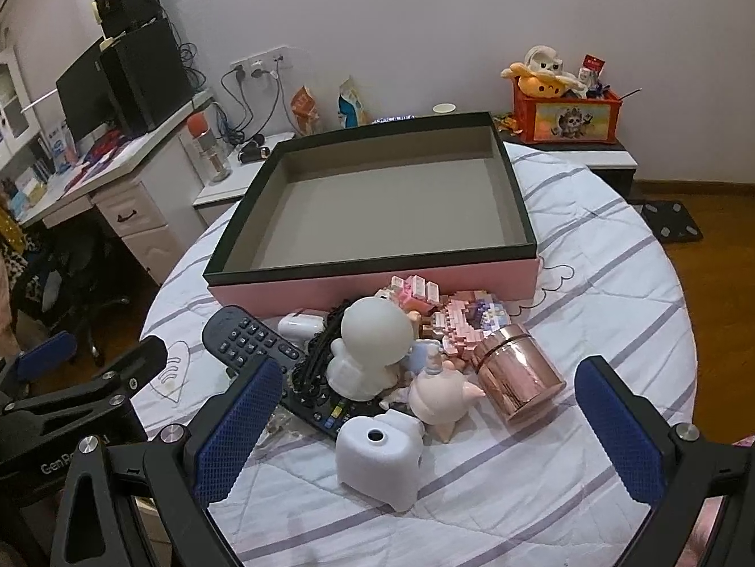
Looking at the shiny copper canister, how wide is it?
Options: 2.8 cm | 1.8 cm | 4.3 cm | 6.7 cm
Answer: 4.3 cm
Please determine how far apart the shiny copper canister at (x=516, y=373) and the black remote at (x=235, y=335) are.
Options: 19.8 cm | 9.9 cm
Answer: 19.8 cm
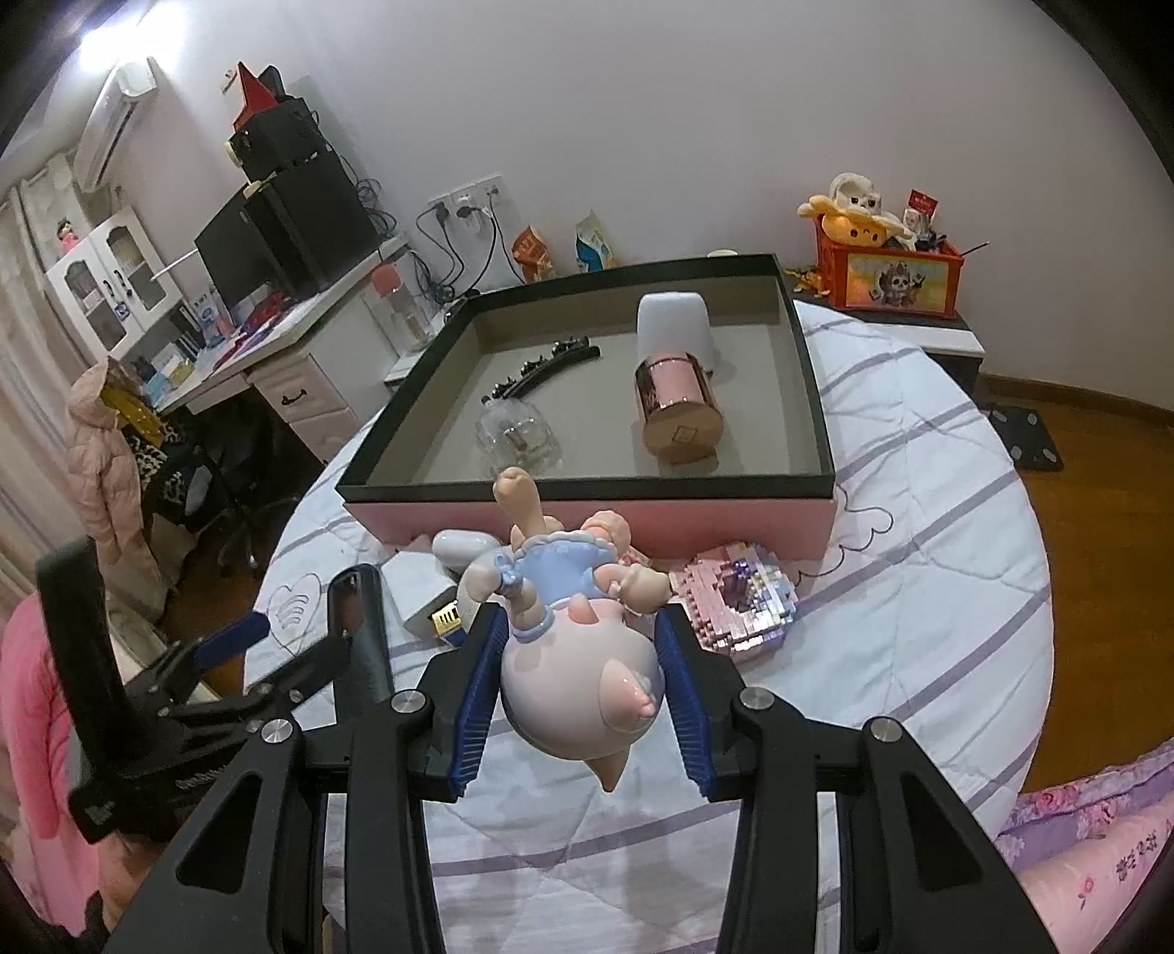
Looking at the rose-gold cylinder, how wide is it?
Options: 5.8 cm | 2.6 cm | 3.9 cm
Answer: 3.9 cm
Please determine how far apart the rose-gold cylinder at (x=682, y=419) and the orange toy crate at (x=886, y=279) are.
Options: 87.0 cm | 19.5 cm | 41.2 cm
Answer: 87.0 cm
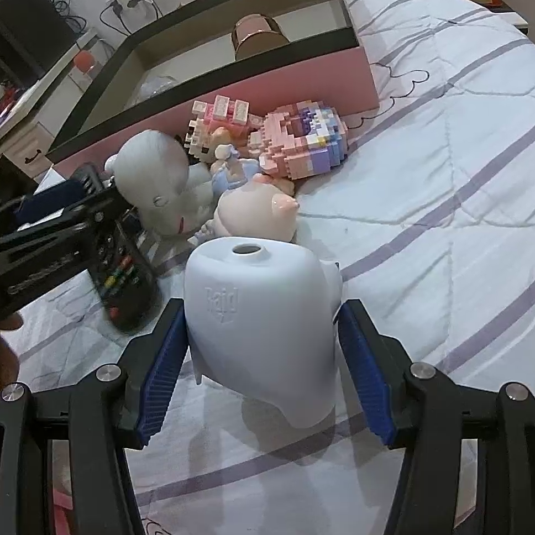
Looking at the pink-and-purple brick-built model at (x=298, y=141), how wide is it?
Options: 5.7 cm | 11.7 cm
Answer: 5.7 cm
